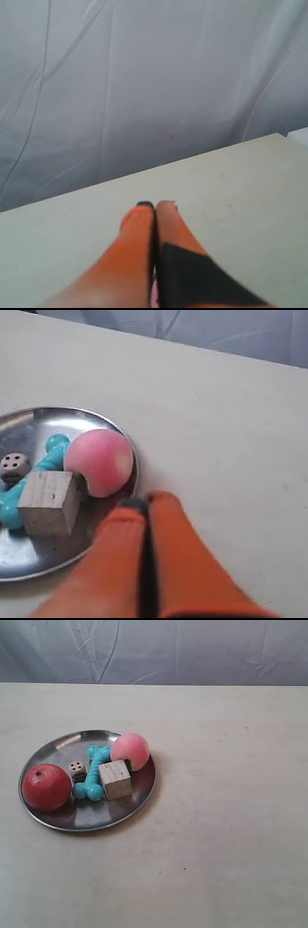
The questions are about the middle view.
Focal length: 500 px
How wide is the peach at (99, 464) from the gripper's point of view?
The peach at (99, 464): about 0.07 m.
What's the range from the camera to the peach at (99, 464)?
That's 0.54 m.
